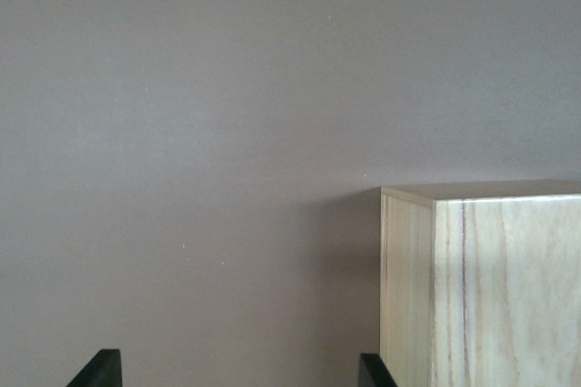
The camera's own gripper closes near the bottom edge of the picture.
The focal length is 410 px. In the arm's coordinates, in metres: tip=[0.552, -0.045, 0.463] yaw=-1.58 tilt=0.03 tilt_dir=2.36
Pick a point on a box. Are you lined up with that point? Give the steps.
Box: at (490, 312)
Spot straight below the gripper: (266, 231)
Offset right in the picture ≈ 0.240 m
Offset up in the picture ≈ -0.065 m
Picture right, in the arm's axes = (cos(yaw), sin(yaw)) = (cos(-1.58), sin(-1.58)) = (-0.009, -1.000)
Picture up, in the arm's axes = (-sin(yaw), cos(yaw)) = (1.000, -0.009)
Move = offset right * picture right + offset up * picture up = 0.240 * (-0.009, -1.000) + (-0.065) * (1.000, -0.009) = (-0.067, -0.239) m
New position = tip + move = (0.552, -0.045) + (-0.067, -0.239) = (0.485, -0.284) m
Distance to move = sqrt((-0.067)^2 + (-0.239)^2) = 0.248 m
Lined up (within 0.02 m)? 0.248 >= 0.02, so no
